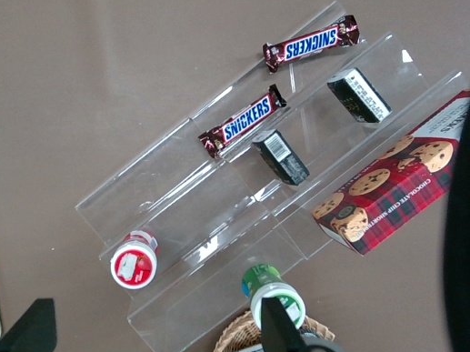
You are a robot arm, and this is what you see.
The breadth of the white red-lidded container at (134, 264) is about 5 cm.
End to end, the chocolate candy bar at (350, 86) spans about 7 cm.
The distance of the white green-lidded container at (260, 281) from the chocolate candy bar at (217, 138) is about 20 cm.
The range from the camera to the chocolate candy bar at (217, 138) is 50 cm.
